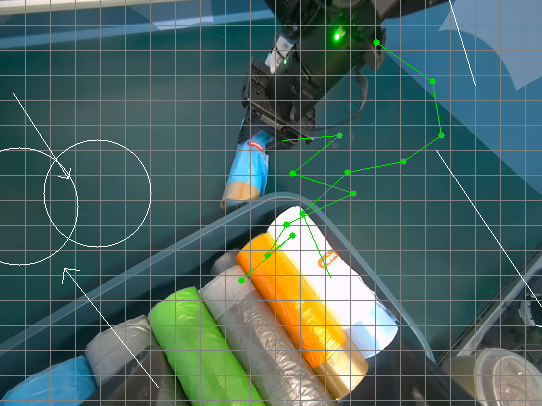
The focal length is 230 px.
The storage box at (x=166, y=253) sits 15.2 centimetres from the gripper's fingertips.
